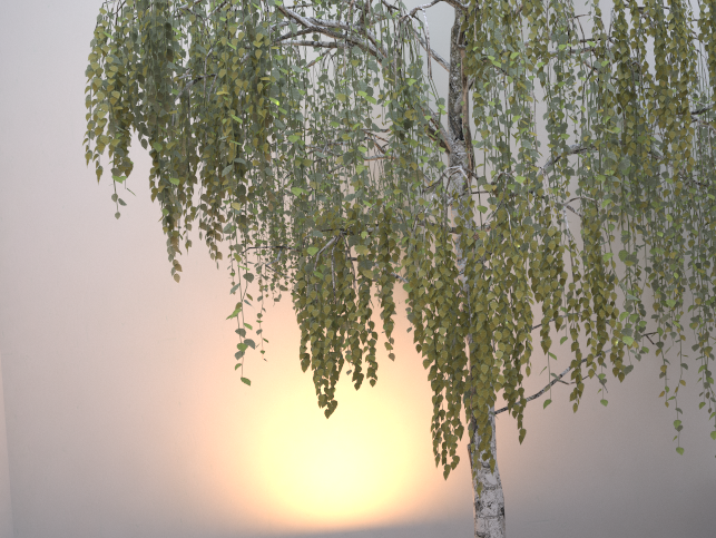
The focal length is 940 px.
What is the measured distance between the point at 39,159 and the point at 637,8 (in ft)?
10.1

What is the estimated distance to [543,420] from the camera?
3708 mm

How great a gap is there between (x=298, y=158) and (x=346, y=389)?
147 cm

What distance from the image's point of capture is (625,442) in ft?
11.7

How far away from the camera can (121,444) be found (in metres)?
4.51

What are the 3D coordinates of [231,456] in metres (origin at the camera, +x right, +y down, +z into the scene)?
(-0.51, 0.80, 4.29)

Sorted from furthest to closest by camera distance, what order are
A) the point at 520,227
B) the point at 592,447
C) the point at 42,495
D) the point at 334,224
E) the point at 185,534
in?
the point at 42,495 > the point at 185,534 > the point at 592,447 > the point at 334,224 > the point at 520,227

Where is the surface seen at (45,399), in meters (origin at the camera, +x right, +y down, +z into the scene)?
(-1.31, 0.59, 4.68)

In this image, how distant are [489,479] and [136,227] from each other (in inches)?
82.4

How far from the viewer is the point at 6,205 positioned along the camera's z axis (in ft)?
15.8

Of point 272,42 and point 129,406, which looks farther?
point 129,406

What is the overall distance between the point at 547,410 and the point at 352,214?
151 cm

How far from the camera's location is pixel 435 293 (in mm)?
2227

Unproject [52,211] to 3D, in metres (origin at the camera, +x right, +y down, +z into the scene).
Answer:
(-1.28, -0.24, 4.71)

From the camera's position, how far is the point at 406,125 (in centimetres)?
257

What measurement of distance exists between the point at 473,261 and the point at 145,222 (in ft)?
8.20

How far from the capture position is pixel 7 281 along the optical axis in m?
4.79

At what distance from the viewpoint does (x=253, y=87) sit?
100 inches

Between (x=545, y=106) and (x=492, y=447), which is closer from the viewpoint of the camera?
(x=492, y=447)

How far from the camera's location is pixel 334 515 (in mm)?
4069

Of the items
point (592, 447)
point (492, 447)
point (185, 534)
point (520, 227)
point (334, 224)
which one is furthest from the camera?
point (185, 534)

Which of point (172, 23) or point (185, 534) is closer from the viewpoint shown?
point (172, 23)

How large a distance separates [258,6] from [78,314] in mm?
2421
